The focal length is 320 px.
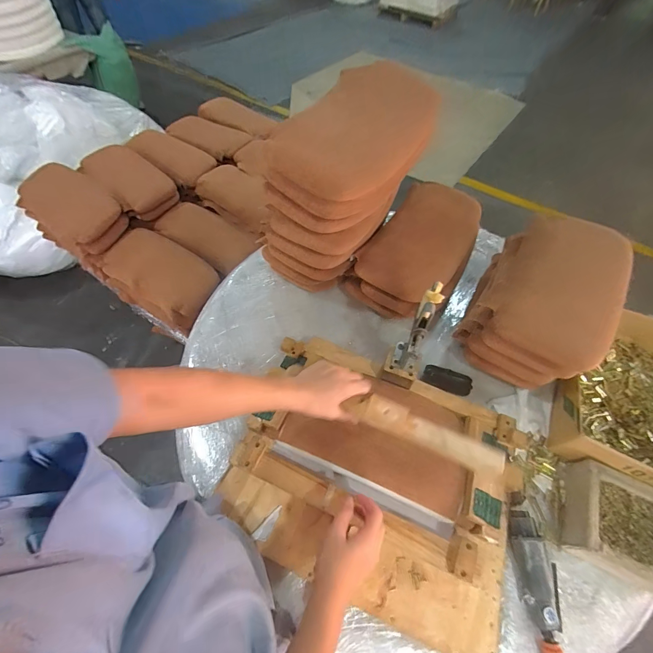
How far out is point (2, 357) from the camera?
256 millimetres

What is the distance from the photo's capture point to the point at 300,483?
1.980 ft

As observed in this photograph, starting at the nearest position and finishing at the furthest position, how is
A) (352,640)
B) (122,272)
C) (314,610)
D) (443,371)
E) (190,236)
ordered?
(314,610) → (352,640) → (443,371) → (122,272) → (190,236)

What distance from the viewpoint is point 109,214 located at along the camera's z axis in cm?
130.6

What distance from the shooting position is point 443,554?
0.563 m

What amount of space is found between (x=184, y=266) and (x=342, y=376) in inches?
36.66

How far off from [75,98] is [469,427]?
9.400 ft

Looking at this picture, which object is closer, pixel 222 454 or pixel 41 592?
pixel 41 592

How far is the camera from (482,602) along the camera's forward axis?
0.551 meters

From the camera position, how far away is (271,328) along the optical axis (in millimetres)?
848

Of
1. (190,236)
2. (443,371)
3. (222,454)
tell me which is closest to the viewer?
(222,454)

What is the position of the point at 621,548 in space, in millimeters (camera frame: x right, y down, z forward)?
(531, 399, 578)

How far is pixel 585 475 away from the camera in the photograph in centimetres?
62.3

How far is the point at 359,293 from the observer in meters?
0.869

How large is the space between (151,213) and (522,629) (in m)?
1.717

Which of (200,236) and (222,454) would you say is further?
(200,236)

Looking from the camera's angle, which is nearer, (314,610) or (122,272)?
(314,610)

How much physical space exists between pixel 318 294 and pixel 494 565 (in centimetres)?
71.6

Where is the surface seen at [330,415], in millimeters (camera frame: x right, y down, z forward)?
(6, 156, 560)

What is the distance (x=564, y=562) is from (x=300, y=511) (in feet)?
1.651

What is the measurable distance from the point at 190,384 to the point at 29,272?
6.838ft

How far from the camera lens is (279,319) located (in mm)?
862

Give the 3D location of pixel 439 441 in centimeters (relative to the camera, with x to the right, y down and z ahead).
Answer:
(19.6, 20.1, 55.8)
